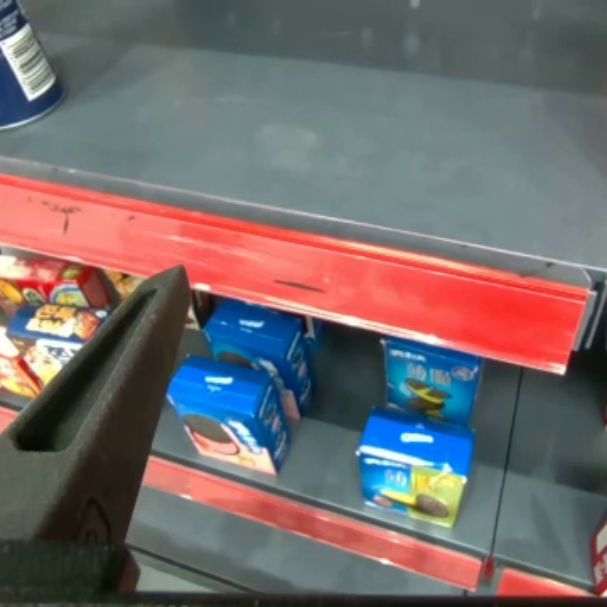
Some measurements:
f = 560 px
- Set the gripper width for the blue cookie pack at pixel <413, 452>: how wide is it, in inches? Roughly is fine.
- 4in
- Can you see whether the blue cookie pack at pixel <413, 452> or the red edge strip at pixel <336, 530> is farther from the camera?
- The red edge strip
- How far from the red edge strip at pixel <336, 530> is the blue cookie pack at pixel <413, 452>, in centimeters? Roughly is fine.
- 18cm
